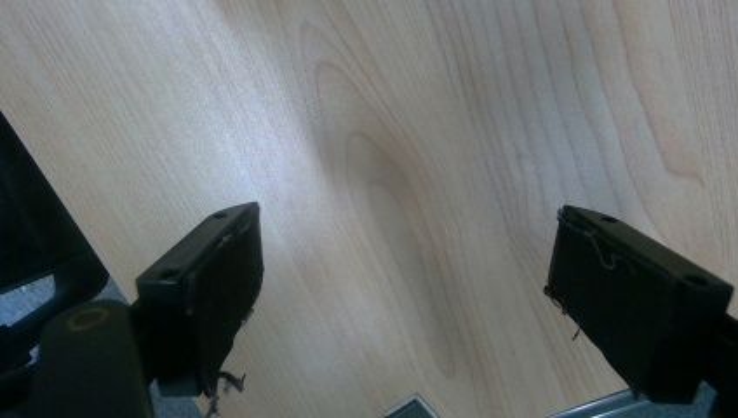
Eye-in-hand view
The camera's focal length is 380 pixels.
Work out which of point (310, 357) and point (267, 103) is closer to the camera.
Between point (310, 357) and point (267, 103), the one more in the foreground is point (267, 103).
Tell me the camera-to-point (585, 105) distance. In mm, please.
The z-distance from the camera to point (585, 105) is 153 mm.
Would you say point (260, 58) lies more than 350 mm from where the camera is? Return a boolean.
false
